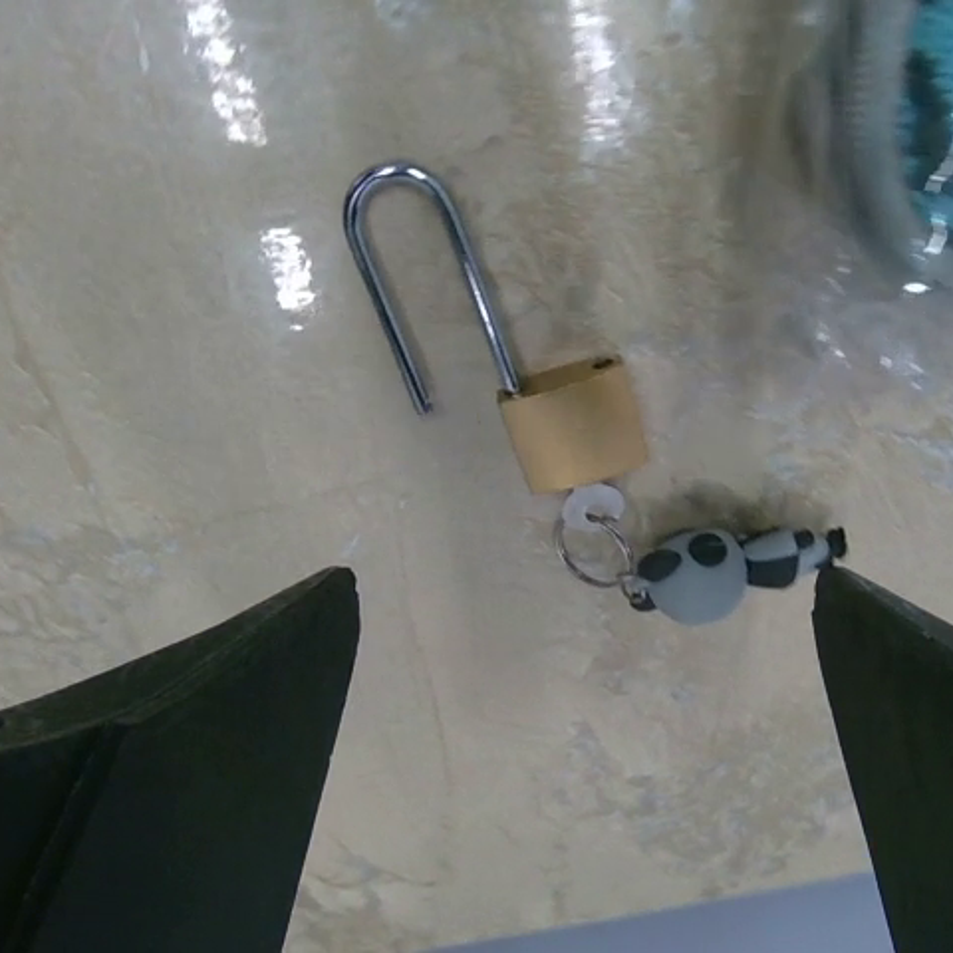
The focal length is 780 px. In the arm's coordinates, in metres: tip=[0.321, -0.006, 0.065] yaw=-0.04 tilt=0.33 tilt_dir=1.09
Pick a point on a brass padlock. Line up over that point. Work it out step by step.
Brass padlock: pixel (572, 421)
Where the gripper would land: (560, 470)
Gap right in the image ≈ 0.004 m
Gap up in the image ≈ 0.012 m
Image right, in the arm's axes = (cos(yaw), sin(yaw)) = (cos(-0.04), sin(-0.04)) = (0.999, -0.040)
Image up, in the arm's axes = (-sin(yaw), cos(yaw)) = (0.040, 0.999)
Move = gap right × image right + gap up × image up = 0.004 × (0.999, -0.040) + 0.012 × (0.040, 0.999) = (0.004, 0.012) m
Target = tip + move = (0.321, -0.006) + (0.004, 0.012) = (0.325, 0.006) m
Distance to move = √(0.004² + 0.012²) = 0.013 m
Lined up before moving (within 0.02 m)? 0.013 < 0.02, so yes
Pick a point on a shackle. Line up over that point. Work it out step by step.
Shackle: pixel (392, 173)
Where the gripper would land: (560, 470)
Gap right in the image ≈ -0.031 m
Gap up in the image ≈ 0.065 m
Image right, in the arm's axes = (cos(yaw), sin(yaw)) = (cos(-0.04), sin(-0.04)) = (0.999, -0.040)
Image up, in the arm's axes = (-sin(yaw), cos(yaw)) = (0.040, 0.999)
Move = gap right × image right + gap up × image up = -0.031 × (0.999, -0.040) + 0.065 × (0.040, 0.999) = (-0.028, 0.066) m
Target = tip + move = (0.321, -0.006) + (-0.028, 0.066) = (0.293, 0.060) m
Distance to move = √((-0.028)² + 0.066²) = 0.072 m
Lined up before moving (within 0.02 m)? 0.072 ≥ 0.02, so no
